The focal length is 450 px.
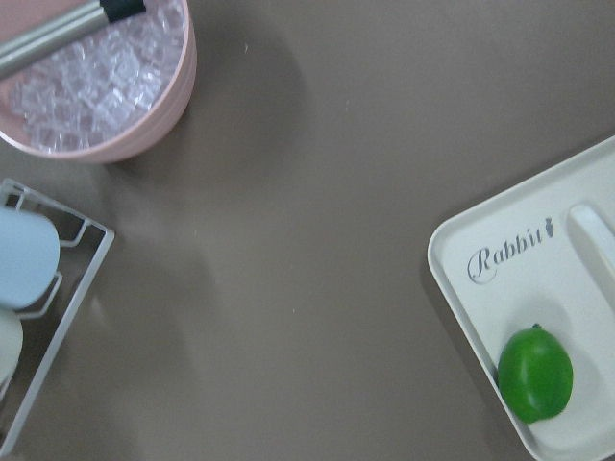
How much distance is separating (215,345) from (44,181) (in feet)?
0.818

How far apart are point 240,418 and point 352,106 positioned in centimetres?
31.0

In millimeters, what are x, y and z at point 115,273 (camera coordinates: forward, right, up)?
(437, -188, -39)

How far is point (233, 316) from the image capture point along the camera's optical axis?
41.7 centimetres

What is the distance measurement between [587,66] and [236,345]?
418 millimetres

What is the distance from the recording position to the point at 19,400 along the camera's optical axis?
0.424 m

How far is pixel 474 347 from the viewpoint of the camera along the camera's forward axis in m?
0.376

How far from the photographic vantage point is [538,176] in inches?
15.65

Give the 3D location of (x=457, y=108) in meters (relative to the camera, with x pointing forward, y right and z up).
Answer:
(0.425, 0.142, 0.119)

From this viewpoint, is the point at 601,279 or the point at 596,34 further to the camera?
the point at 596,34

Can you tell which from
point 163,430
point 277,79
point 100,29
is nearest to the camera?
point 100,29

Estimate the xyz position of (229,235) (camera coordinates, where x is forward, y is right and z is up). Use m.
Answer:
(0.430, -0.076, -0.003)

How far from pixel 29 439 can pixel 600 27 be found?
2.189 ft

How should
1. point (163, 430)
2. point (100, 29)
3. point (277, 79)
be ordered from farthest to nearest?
1. point (277, 79)
2. point (163, 430)
3. point (100, 29)

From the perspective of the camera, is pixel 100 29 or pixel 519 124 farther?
pixel 519 124

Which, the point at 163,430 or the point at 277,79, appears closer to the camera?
the point at 163,430

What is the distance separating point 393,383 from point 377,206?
0.521 feet

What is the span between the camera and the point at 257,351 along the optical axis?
409 millimetres

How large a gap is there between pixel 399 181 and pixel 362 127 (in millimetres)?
65

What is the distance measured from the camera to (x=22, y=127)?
15.15 inches

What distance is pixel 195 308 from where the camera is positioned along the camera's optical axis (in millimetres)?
422

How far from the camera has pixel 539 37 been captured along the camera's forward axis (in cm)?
42.6

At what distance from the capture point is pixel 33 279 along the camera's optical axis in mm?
347
